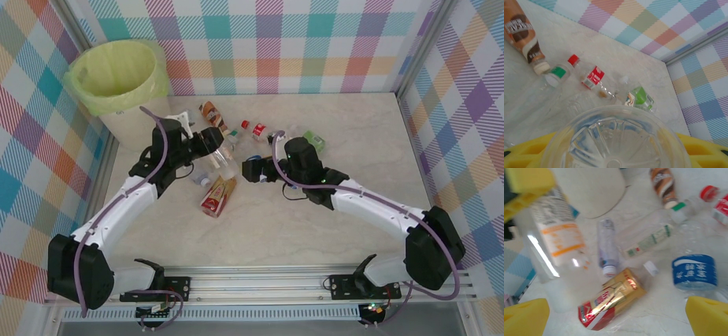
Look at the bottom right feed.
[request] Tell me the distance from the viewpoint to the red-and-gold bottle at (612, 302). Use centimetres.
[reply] approx. 25.6 centimeters
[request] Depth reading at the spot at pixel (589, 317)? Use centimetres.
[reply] approx. 25.9 centimeters
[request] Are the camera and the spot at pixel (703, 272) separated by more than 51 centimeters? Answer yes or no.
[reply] no
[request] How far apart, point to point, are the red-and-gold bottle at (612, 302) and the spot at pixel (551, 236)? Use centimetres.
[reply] approx. 17.8 centimeters
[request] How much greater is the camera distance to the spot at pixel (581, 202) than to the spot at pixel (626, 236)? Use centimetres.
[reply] approx. 15.1 centimeters
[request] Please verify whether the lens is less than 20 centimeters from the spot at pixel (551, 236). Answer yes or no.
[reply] yes
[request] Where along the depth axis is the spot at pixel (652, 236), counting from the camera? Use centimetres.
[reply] approx. 29.8 centimeters
